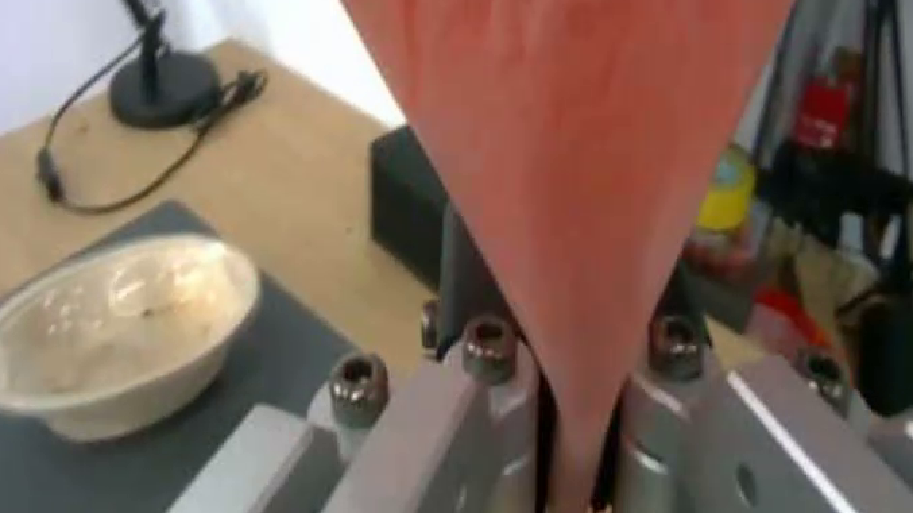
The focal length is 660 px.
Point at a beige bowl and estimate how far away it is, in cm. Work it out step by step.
Position in the image: (99, 350)
Endpoints: (82, 258), (152, 422)
Apparent size = sqrt((152 - 82)**2 + (422 - 258)**2) = 178 px
Real size ~ 14.2 cm
Distance from the camera = focal length * real size / apparent size = 660 * 14.2 / 178 = 52.7 cm
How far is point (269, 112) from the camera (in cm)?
92.1
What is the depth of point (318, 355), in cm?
62.3
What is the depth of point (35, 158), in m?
0.809
